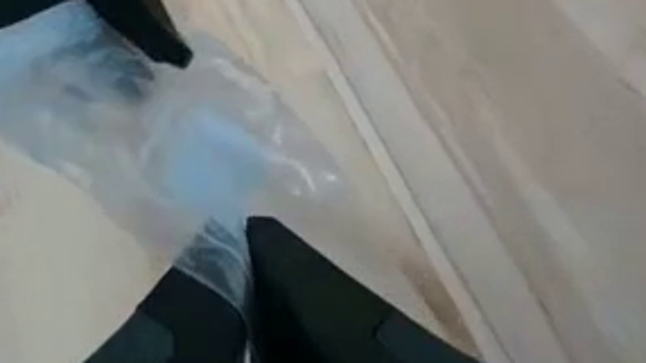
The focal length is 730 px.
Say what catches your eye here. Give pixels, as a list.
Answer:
- clear wrapper (222,244)

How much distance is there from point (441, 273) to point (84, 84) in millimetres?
171

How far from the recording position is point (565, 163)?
0.913 feet

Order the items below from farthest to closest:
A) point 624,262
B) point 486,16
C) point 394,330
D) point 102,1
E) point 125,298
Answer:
1. point 486,16
2. point 125,298
3. point 624,262
4. point 102,1
5. point 394,330

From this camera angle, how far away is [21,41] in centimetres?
12.2

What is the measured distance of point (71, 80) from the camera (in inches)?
4.89

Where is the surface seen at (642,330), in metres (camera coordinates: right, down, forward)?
(0.094, 0.044, 0.247)

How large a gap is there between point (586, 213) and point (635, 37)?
2.99 inches

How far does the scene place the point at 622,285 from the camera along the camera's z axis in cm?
25.5

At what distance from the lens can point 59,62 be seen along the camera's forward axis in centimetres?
12.3

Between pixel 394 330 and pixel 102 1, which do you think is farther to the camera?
pixel 102 1

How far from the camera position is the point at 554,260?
0.262 meters

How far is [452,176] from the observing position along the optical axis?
0.933 feet

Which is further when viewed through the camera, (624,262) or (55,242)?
(55,242)

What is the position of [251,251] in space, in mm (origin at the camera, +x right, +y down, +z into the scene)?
(-9, 9, 92)

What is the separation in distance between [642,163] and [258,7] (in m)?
0.174

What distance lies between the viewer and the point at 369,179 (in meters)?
0.291

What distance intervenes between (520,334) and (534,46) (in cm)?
11.6
